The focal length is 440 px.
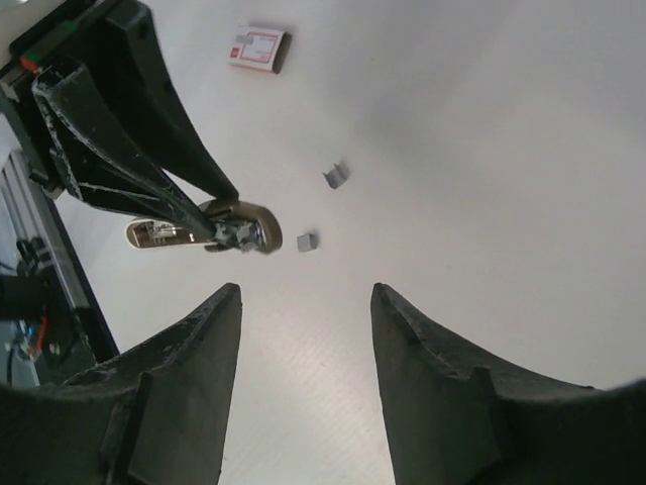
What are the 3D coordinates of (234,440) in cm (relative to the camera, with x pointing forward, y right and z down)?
(37.8, -7.8, 17.4)

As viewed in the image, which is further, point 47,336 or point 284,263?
point 47,336

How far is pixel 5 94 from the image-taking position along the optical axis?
17.9cm

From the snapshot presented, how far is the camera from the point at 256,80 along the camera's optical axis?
426 mm

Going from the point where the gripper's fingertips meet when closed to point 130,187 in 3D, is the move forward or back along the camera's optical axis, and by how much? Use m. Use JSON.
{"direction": "forward", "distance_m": 0.089}

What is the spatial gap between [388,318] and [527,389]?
55 mm

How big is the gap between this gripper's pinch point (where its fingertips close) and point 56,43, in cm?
15.0

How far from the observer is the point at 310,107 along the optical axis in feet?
1.264

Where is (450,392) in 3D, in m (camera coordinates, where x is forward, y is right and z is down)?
(0.069, 0.020, 0.024)

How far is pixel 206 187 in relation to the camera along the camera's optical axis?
270mm

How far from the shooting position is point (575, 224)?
10.32 inches

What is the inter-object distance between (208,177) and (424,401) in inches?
8.28

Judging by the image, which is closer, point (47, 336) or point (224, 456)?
point (224, 456)

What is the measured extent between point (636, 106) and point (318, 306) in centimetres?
24.7

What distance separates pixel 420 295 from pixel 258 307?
14.9cm

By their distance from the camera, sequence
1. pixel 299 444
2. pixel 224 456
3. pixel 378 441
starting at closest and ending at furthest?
pixel 378 441
pixel 299 444
pixel 224 456

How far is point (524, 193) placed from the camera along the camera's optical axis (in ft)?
0.920

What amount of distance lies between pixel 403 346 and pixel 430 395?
2.1cm

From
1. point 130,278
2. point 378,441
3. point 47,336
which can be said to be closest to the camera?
point 378,441

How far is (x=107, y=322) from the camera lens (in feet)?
1.667

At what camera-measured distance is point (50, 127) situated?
189 mm

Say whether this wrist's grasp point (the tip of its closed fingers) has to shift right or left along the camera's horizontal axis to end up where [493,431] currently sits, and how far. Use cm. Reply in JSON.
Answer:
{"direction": "right", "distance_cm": 2.7}

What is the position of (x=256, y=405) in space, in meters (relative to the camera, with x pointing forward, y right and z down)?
(0.370, -0.057, 0.140)

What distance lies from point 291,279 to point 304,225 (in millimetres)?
47

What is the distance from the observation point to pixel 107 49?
0.205 m

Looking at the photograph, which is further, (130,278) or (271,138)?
(130,278)

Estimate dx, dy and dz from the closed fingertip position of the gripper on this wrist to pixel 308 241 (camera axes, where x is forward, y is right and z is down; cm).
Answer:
(20.9, -0.6, -1.8)
